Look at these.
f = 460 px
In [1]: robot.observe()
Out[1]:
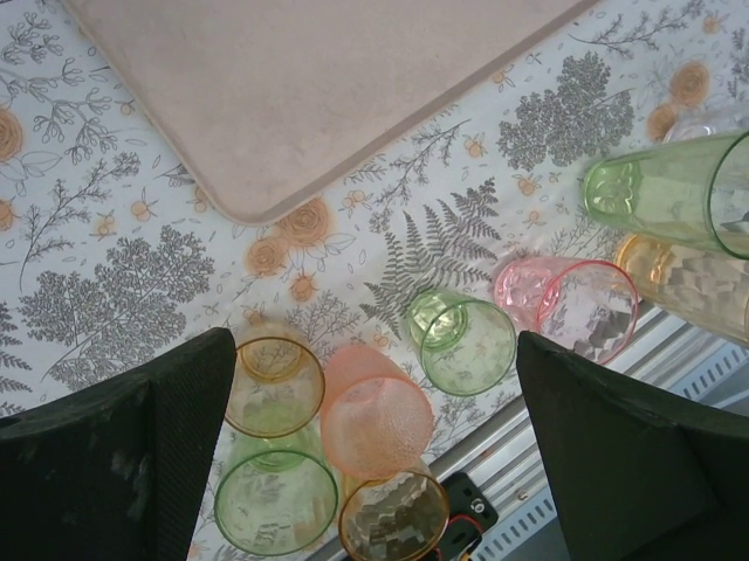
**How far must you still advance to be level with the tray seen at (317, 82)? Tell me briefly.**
Still 0.254 m.

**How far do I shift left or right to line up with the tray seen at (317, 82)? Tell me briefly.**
From here, 0.044 m left.

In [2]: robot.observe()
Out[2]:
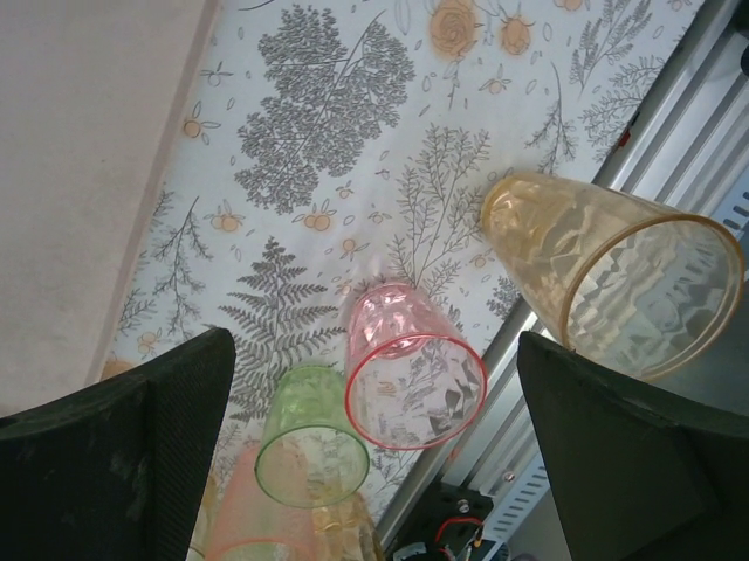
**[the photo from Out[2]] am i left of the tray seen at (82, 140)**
No

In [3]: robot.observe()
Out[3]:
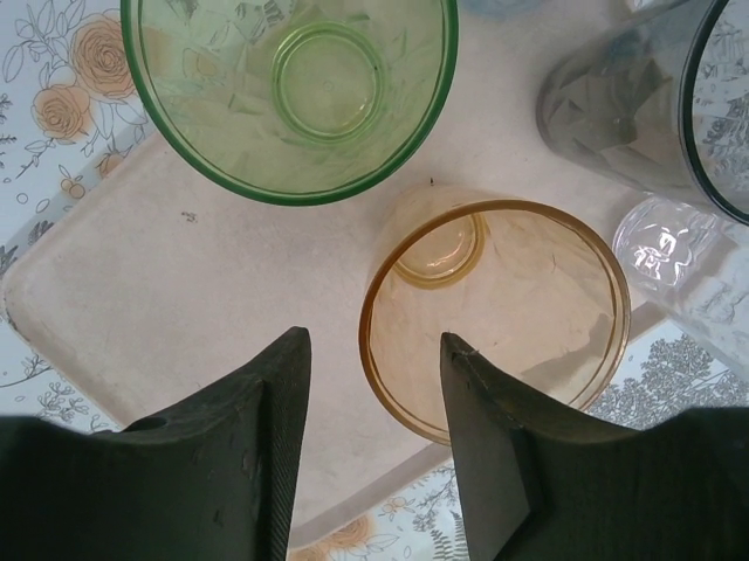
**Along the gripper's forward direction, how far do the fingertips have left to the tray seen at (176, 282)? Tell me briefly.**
Approximately 0.095 m.

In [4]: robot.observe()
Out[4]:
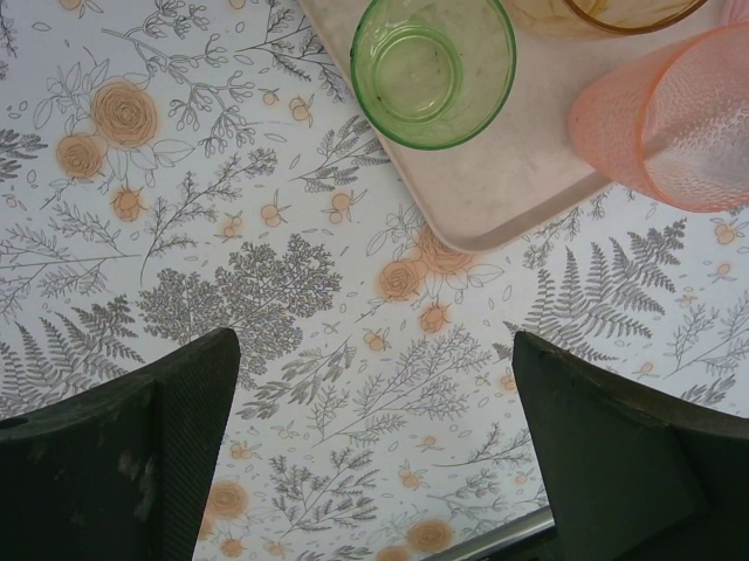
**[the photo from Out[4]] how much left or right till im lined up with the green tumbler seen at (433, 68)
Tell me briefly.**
For the green tumbler seen at (433, 68): 0.034 m right.

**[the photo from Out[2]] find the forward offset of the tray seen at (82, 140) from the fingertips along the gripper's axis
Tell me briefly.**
0.147 m in the pointing direction.

